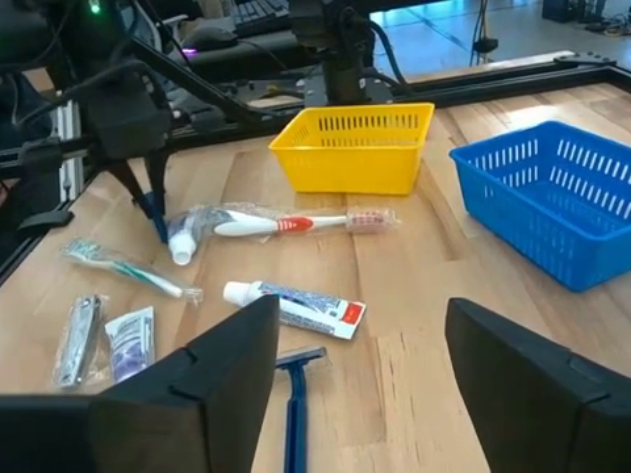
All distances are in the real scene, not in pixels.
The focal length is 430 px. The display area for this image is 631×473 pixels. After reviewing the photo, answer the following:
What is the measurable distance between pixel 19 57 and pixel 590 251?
410 millimetres

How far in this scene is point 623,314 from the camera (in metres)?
0.260

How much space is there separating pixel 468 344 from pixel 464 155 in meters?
0.299

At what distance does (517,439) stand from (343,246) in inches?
11.74

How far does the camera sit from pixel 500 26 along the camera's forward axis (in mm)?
4104

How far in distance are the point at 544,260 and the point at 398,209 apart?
0.466 ft

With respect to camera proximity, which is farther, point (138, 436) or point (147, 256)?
point (147, 256)

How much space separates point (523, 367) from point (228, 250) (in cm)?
34.2

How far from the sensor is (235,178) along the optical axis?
0.517 meters

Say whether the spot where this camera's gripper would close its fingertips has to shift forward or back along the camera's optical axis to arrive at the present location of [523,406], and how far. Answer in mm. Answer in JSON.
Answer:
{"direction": "back", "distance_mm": 39}

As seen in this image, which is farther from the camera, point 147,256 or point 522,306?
point 147,256

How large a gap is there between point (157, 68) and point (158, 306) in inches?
14.61

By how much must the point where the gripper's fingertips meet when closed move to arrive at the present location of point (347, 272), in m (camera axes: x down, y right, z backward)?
(0.009, 0.011, -0.231)

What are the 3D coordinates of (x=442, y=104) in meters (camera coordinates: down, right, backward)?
(-0.187, 0.180, -0.596)

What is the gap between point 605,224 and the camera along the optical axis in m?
0.332

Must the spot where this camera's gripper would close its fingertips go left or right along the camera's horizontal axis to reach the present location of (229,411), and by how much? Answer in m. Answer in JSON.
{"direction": "left", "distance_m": 0.029}

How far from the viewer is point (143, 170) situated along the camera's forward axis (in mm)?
574

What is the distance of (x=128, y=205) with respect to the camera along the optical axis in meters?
0.503

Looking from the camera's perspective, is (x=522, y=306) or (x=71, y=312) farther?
(x=71, y=312)

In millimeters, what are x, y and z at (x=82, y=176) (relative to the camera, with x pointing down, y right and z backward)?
(-78, -303, -565)

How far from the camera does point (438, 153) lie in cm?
48.3

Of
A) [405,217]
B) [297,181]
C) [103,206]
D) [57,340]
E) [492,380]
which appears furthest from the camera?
[103,206]

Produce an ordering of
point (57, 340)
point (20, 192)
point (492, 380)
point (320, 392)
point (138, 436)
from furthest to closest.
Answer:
point (20, 192) > point (57, 340) > point (320, 392) > point (492, 380) > point (138, 436)

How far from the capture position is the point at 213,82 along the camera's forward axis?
889 millimetres

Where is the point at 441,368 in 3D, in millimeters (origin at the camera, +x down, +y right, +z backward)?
(79, 76, -252)

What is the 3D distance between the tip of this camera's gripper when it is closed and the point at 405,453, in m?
0.144

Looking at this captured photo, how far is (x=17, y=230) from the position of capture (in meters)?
0.480
